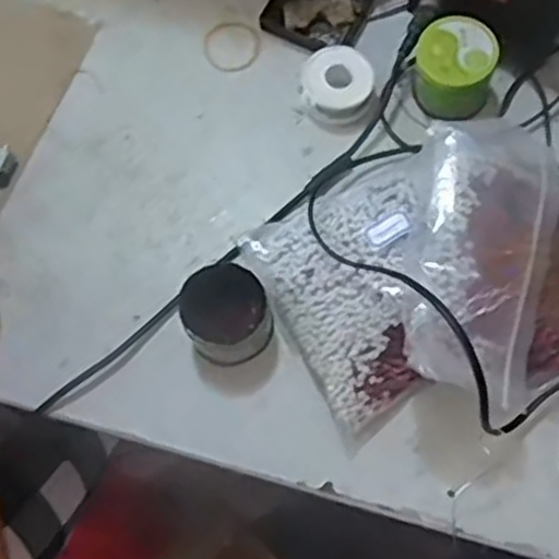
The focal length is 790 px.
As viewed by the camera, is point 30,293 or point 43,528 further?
point 43,528

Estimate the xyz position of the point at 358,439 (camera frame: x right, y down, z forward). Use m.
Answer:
(0.053, 0.106, 0.522)

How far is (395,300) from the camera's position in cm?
49.1

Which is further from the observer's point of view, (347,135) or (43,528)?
(43,528)

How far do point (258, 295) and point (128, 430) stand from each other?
0.13 meters

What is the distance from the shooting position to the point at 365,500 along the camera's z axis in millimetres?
512

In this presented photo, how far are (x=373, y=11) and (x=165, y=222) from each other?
0.24 m

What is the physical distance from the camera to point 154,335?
1.815 ft

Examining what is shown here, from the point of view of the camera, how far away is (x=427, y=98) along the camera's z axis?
59.0cm

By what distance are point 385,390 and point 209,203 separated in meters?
0.19

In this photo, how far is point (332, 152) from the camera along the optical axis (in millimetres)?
587

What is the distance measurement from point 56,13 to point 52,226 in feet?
0.57

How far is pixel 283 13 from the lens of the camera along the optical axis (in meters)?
0.61

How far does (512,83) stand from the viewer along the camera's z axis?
597mm

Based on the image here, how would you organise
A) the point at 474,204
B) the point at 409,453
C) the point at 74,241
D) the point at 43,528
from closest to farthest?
the point at 474,204, the point at 409,453, the point at 74,241, the point at 43,528

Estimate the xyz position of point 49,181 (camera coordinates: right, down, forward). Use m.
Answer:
(-0.167, -0.072, 0.590)

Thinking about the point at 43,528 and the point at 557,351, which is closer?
the point at 557,351

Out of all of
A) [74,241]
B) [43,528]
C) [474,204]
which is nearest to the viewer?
[474,204]

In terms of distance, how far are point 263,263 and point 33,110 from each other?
223 mm

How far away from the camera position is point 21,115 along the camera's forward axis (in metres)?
0.61

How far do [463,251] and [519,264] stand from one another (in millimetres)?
40

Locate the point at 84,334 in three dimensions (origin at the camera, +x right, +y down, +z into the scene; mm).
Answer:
(-133, 38, 555)

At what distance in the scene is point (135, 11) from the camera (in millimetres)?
628
